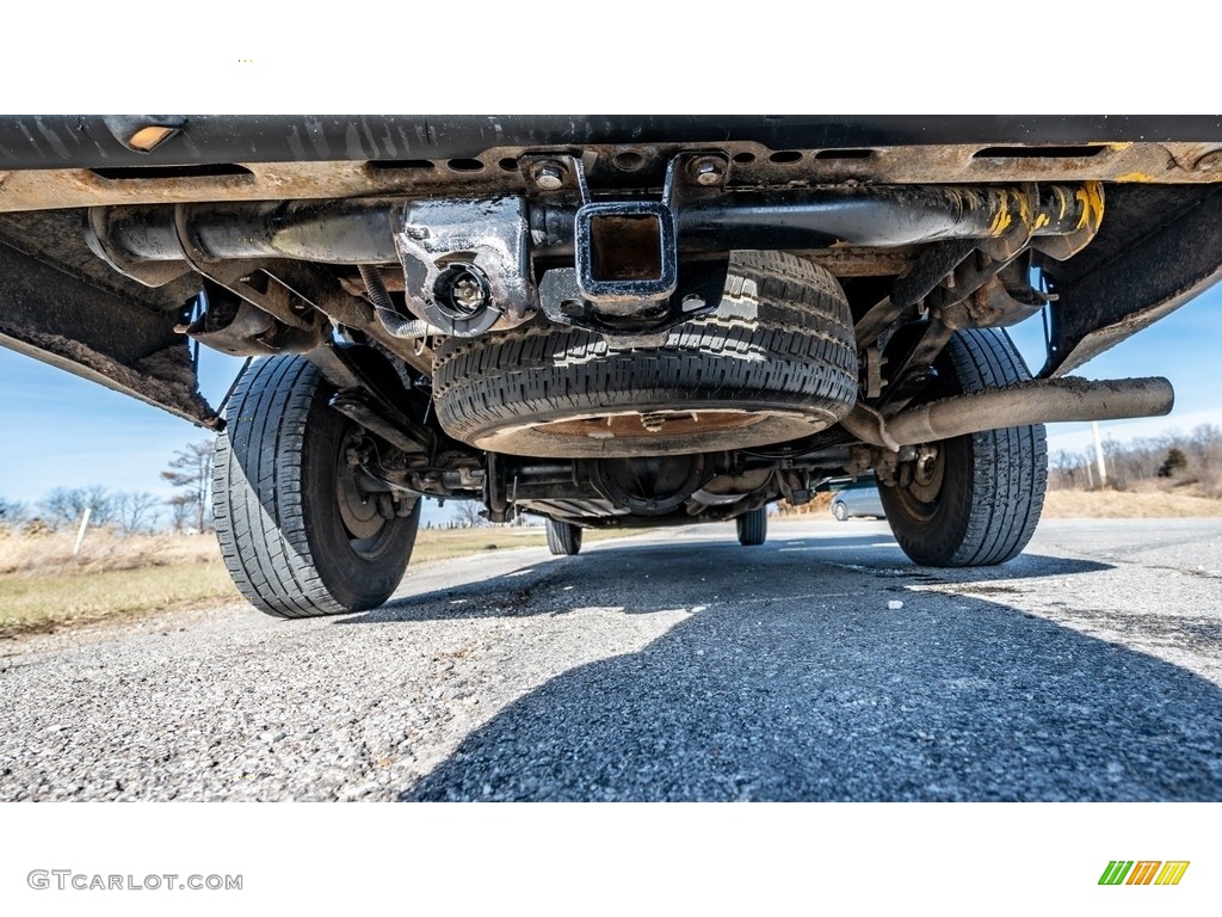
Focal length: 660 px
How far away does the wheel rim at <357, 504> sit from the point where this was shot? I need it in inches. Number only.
77.8

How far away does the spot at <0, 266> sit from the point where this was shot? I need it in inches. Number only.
42.8

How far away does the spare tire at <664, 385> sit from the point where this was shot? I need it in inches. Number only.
43.3

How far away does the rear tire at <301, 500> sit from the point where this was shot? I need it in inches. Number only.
66.7

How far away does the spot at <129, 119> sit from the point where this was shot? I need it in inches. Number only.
30.8

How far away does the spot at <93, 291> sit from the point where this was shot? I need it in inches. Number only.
49.1

